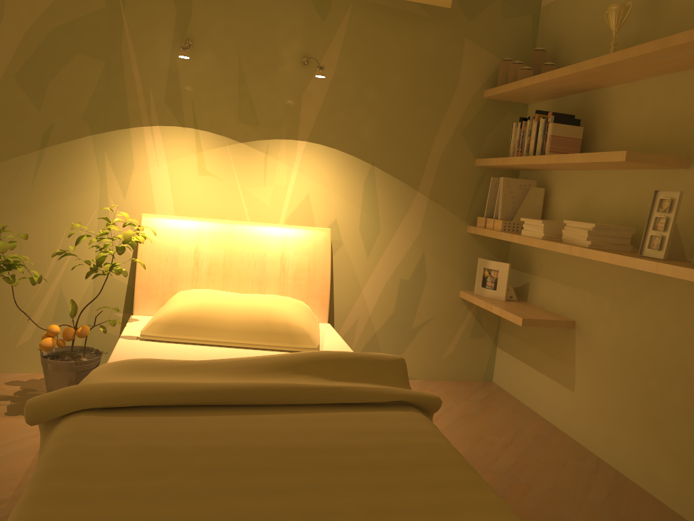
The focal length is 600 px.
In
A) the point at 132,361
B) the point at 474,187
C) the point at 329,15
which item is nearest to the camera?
the point at 132,361

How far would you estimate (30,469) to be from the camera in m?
2.20

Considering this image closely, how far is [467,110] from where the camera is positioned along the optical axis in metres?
3.55

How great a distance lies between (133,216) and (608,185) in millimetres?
2406

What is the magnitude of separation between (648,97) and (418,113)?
1245 mm

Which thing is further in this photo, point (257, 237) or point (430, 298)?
point (430, 298)

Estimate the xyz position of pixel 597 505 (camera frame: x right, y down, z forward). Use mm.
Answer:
(978, 955, 2348)

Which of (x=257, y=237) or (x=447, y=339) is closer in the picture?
(x=257, y=237)

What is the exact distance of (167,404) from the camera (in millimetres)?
1792

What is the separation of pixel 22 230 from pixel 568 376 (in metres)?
2.90

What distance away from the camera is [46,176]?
3070mm

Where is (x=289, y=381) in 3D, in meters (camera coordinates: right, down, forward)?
(-0.21, 0.43, 2.15)

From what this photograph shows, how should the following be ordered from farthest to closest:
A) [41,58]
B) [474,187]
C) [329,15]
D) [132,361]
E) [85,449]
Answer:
[474,187]
[329,15]
[41,58]
[132,361]
[85,449]

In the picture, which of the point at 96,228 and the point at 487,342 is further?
the point at 487,342

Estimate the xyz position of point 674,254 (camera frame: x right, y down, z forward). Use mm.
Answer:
(1275, -25, 2343)

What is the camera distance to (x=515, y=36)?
3552mm

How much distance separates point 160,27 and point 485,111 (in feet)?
6.14

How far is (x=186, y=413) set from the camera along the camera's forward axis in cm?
177

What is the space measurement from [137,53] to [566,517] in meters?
2.89

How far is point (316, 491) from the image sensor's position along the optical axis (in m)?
1.40

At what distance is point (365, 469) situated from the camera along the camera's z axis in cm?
153

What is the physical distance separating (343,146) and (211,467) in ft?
7.48

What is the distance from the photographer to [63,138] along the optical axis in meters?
3.06
